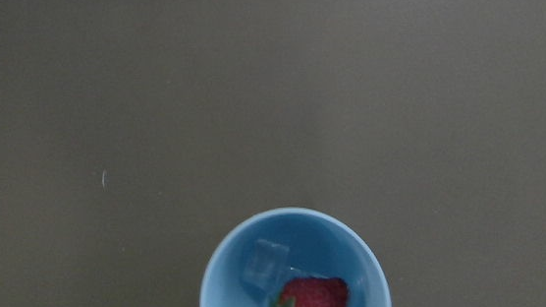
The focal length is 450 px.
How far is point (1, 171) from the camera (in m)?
0.282
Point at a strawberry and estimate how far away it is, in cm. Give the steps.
Pixel: (310, 304)
Opposite edges: (271, 305), (346, 305)
Size in the image = 346 − 271 = 75 px
Physical size ≈ 4.0 cm
Depth = focal length × physical size / size in the image = 450 × 4.0 / 75 = 24.0 cm
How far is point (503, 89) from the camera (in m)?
0.279
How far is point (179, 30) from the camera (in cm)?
29.3
